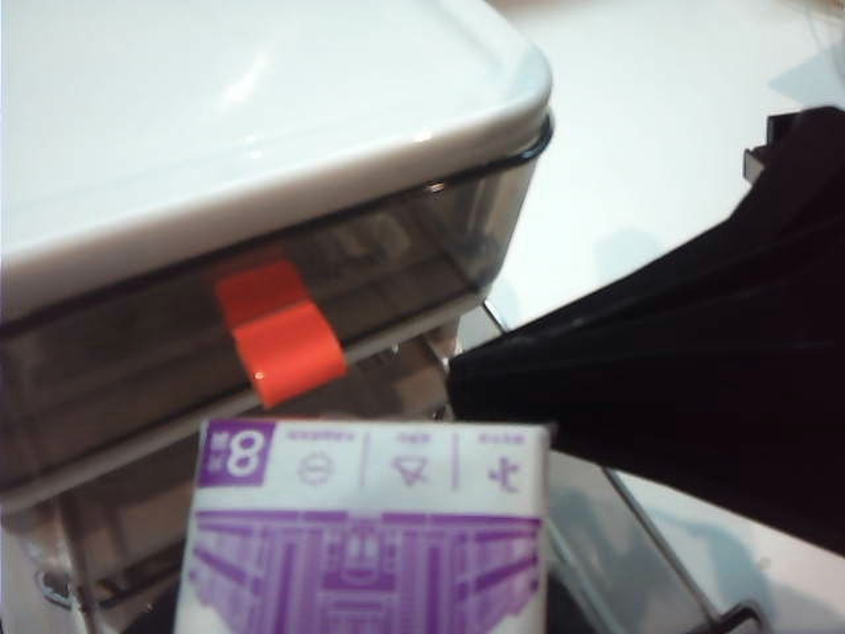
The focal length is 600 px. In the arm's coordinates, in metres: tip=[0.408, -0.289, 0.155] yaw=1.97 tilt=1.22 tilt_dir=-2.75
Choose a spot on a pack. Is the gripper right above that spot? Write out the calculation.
Pack: pixel (363, 530)
Going straight down, the gripper lands at: (375, 558)
Offset right in the picture ≈ -0.001 m
Offset up in the picture ≈ -0.004 m
Picture right, in the arm's axes = (cos(yaw), sin(yaw)) = (cos(1.97), sin(1.97)) = (-0.389, 0.921)
Picture up, in the arm's axes = (-sin(yaw), cos(yaw)) = (-0.921, -0.389)
Move = offset right × picture right + offset up × picture up = -0.001 × (-0.389, 0.921) + (-0.004) × (-0.921, -0.389) = (0.004, 0.001) m
New position = tip + move = (0.408, -0.289) + (0.004, 0.001) = (0.412, -0.288) m
Length of the move = √(0.004² + 0.001²) = 0.004 m
Lined up (within 0.02 m)? 0.004 < 0.02, so yes
